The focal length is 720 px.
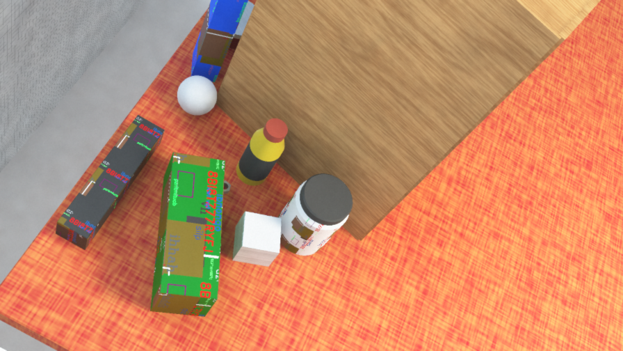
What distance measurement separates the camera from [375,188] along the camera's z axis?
95.5 centimetres

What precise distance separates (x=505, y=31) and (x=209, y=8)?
0.461m

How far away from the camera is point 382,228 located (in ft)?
3.527

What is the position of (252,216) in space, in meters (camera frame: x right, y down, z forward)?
(-0.078, 0.054, 0.950)

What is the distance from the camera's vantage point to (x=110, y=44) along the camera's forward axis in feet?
6.950

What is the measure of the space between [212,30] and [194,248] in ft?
1.017

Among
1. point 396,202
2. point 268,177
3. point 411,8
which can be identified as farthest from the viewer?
point 268,177

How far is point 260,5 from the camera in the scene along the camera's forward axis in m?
0.891

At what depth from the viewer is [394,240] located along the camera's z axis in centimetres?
107.2

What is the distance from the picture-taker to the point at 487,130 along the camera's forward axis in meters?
1.247

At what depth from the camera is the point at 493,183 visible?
119.4 cm

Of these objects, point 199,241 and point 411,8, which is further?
point 199,241

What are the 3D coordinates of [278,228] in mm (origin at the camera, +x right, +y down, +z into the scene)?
(-44, 70, 956)

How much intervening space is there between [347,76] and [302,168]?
205mm

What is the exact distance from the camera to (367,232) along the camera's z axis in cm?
102.9

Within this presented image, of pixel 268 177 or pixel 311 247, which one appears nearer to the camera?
pixel 311 247

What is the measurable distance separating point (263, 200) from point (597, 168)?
0.646 metres

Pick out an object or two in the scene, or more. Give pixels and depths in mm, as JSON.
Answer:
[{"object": "ball", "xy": [197, 95], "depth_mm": 1010}, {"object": "box", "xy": [189, 236], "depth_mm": 884}, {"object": "jar", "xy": [314, 214], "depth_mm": 911}]
